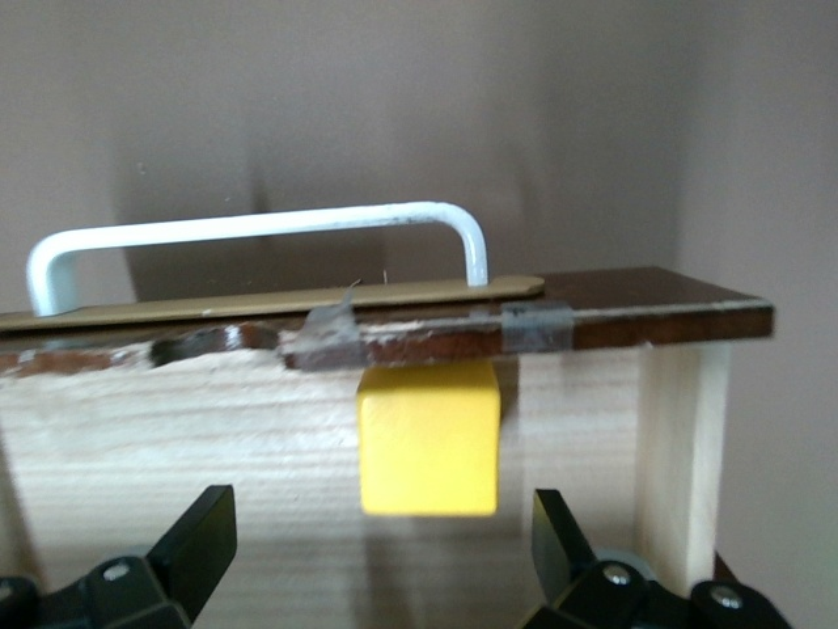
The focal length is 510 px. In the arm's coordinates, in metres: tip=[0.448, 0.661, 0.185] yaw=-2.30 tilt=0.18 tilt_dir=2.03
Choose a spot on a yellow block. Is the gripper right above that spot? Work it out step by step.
Yellow block: at (428, 419)
Where the gripper would land: (396, 460)
Gap right in the picture: about 0.012 m
Gap up in the picture: about 0.016 m
Picture right, in the arm's axes = (cos(yaw), sin(yaw)) = (cos(-2.30), sin(-2.30)) = (-0.666, -0.746)
Picture up, in the arm's axes = (-sin(yaw), cos(yaw)) = (0.746, -0.666)
Move = gap right * picture right + gap up * picture up = 0.012 * (-0.666, -0.746) + 0.016 * (0.746, -0.666) = (0.004, -0.020) m
Goal = tip + move = (0.448, 0.661) + (0.004, -0.020) = (0.452, 0.641) m
Length of the move = sqrt(0.004^2 + (-0.020)^2) = 0.02040 m
Lined up (within 0.02 m)? 0.02040 >= 0.02, so no
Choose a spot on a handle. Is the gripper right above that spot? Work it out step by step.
Handle: at (50, 275)
Where the gripper would land: (396, 460)
Gap right in the picture: about -0.128 m
Gap up in the picture: about 0.067 m
Picture right, in the arm's axes = (cos(yaw), sin(yaw)) = (cos(-2.30), sin(-2.30)) = (-0.666, -0.746)
Picture up, in the arm's axes = (-sin(yaw), cos(yaw)) = (0.746, -0.666)
Move = gap right * picture right + gap up * picture up = -0.128 * (-0.666, -0.746) + 0.067 * (0.746, -0.666) = (0.135, 0.051) m
Goal = tip + move = (0.448, 0.661) + (0.135, 0.051) = (0.583, 0.712) m
Length of the move = sqrt(0.135^2 + 0.051^2) = 0.144 m
Lined up (within 0.02 m)? 0.144 >= 0.02, so no
